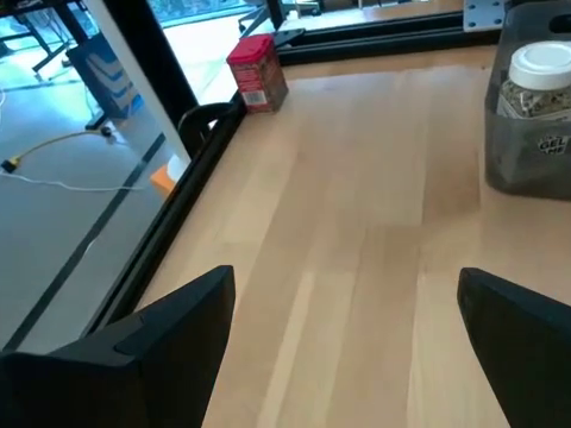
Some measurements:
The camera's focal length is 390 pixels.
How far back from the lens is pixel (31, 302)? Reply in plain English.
Maybe 5.5 ft.
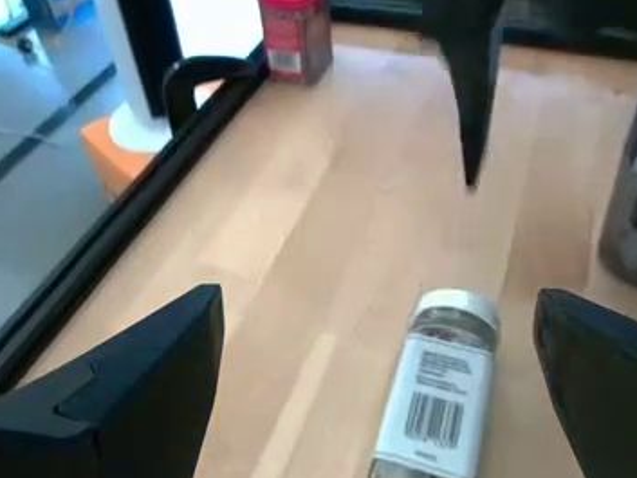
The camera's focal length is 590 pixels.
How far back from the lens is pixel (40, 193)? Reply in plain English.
Maybe 5.9 ft.
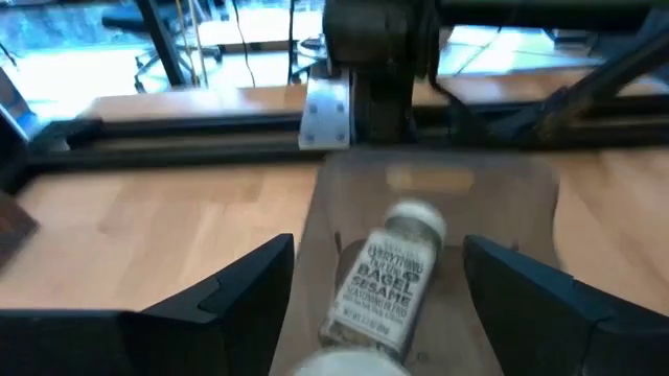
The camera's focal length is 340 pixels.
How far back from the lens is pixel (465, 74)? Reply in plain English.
Maybe 1.5 ft.
